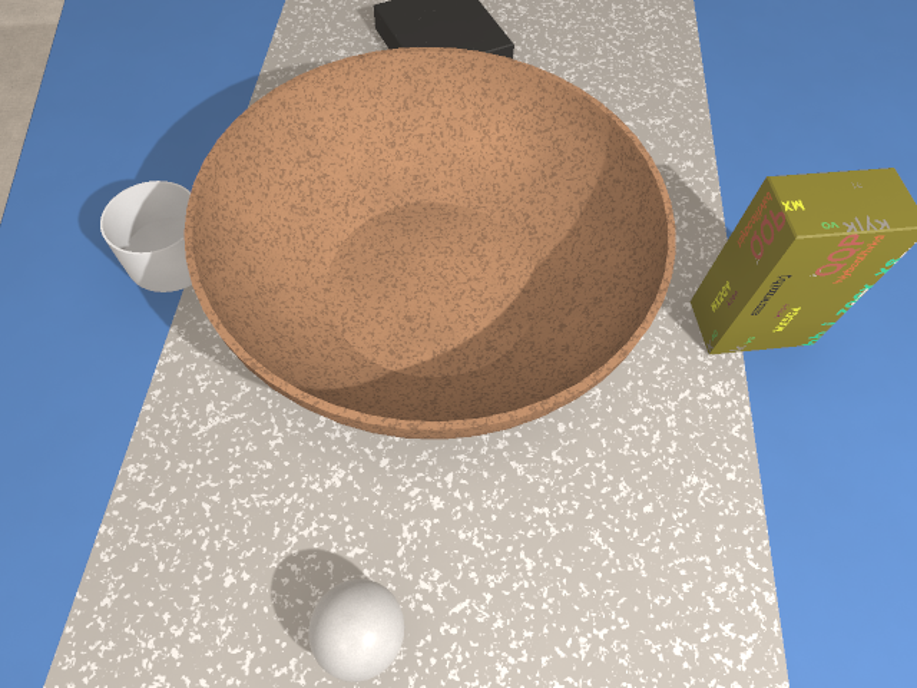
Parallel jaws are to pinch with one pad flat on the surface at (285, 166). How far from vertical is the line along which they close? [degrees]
52 degrees

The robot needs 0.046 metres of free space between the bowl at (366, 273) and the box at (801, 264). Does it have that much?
no

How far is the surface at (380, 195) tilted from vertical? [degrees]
58 degrees

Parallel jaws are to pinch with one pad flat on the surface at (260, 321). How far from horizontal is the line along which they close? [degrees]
44 degrees

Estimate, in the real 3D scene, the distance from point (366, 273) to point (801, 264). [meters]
0.226 metres

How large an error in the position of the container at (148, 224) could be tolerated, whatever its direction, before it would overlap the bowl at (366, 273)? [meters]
0.022 metres

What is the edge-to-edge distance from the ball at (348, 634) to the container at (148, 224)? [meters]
0.196 metres

